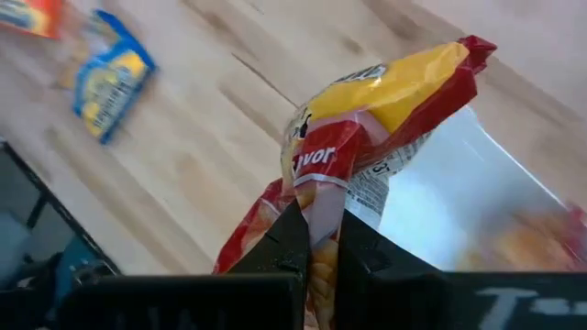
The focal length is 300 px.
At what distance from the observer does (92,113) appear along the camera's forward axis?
1.283ft

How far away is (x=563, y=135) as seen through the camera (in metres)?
0.24

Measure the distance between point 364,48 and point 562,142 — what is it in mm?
186

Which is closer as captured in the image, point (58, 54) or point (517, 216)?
point (517, 216)

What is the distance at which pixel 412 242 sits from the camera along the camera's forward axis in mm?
290

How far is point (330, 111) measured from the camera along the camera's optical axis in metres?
0.09

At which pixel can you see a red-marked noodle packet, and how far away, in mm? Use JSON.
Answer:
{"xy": [367, 119], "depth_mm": 85}

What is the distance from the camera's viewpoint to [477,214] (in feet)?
0.87

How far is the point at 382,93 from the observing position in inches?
3.37

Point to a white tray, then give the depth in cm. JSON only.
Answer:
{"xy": [459, 193], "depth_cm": 27.0}

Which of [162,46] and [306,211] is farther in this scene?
[162,46]

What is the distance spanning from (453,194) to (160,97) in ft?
1.16

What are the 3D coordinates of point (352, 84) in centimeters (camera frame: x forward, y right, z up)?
(9.1, 1.9, 2.4)

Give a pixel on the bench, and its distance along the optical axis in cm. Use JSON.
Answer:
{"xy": [183, 156], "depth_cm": 38.2}

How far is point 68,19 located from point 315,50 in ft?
1.23

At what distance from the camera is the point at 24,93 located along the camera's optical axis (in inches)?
18.87

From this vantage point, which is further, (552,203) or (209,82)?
(209,82)

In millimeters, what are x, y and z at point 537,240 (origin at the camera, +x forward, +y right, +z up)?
(248, 206, -65)

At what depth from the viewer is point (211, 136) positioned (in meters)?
0.36

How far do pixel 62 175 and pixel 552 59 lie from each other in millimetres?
627
